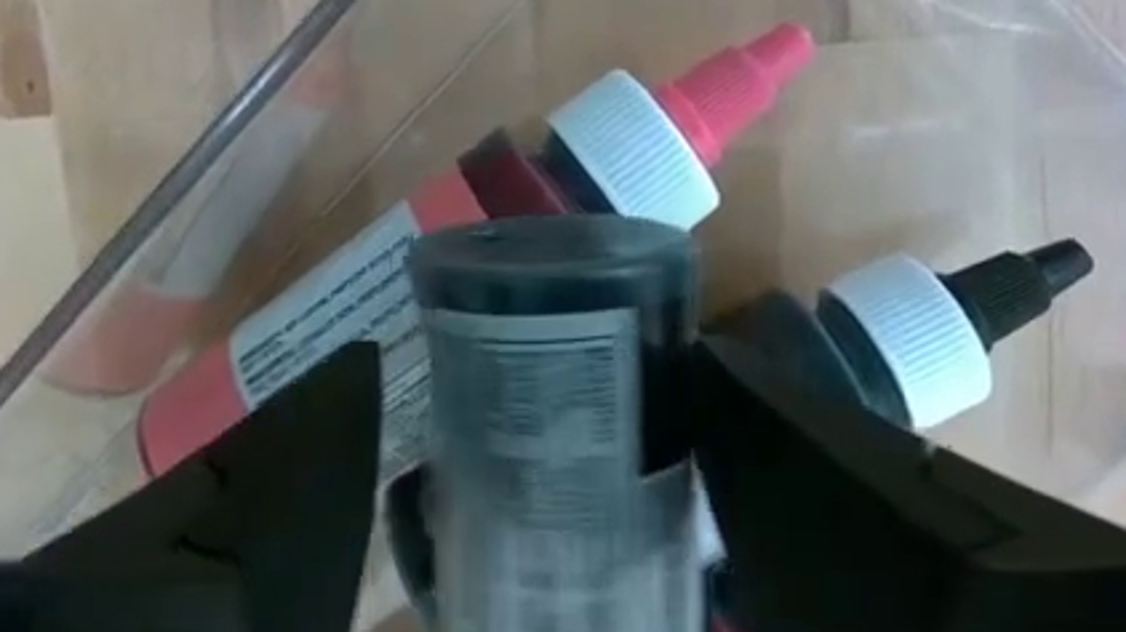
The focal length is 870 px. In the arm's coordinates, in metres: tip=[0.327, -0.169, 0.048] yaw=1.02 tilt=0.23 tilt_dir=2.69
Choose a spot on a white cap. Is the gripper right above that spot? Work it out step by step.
White cap: pixel (633, 148)
Where the gripper would land: (559, 386)
Error right in the picture ≈ 0.011 m
Error up in the picture ≈ 0.029 m
Picture right, in the arm's axes = (cos(yaw), sin(yaw)) = (cos(1.02), sin(1.02)) = (0.523, 0.852)
Picture up, in the arm's axes = (-sin(yaw), cos(yaw)) = (-0.852, 0.523)
Move = error right × picture right + error up × picture up = 0.011 × (0.523, 0.852) + 0.029 × (-0.852, 0.523) = (-0.019, 0.025) m
Target = tip + move = (0.327, -0.169) + (-0.019, 0.025) = (0.308, -0.144) m
Distance to move = √((-0.019)² + 0.025²) = 0.031 m
Lined up (within 0.02 m)? 0.031 ≥ 0.02, so no
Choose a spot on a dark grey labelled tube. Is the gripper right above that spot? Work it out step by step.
Dark grey labelled tube: pixel (556, 430)
Where the gripper would land: (559, 386)
Error right in the picture ≈ -0.002 m
Error up in the picture ≈ 0.002 m
Picture right, in the arm's axes = (cos(yaw), sin(yaw)) = (cos(1.02), sin(1.02)) = (0.523, 0.852)
Picture up, in the arm's axes = (-sin(yaw), cos(yaw)) = (-0.852, 0.523)
Move = error right × picture right + error up × picture up = -0.002 × (0.523, 0.852) + 0.002 × (-0.852, 0.523) = (-0.003, -0.001) m
Target = tip + move = (0.327, -0.169) + (-0.003, -0.001) = (0.324, -0.170) m
Distance to move = √((-0.003)² + (-0.001)²) = 0.003 m
Lined up (within 0.02 m)? 0.003 < 0.02, so yes
